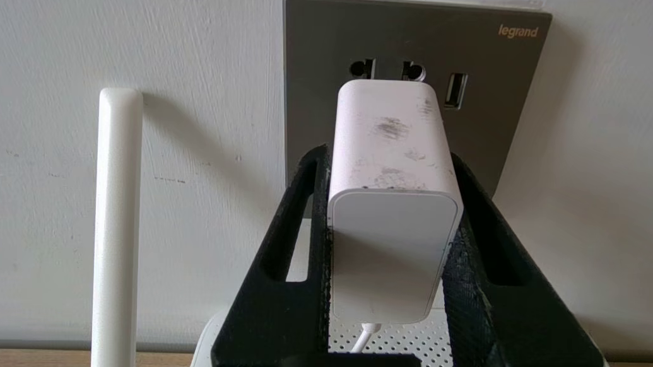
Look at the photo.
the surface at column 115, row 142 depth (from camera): 0.151m
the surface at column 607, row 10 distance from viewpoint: 0.135m
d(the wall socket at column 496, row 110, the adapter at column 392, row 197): 0.078m
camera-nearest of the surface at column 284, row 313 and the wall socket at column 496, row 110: the surface at column 284, row 313
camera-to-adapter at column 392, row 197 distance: 0.092m
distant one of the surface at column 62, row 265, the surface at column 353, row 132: the surface at column 62, row 265
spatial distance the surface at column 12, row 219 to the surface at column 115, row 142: 0.083m
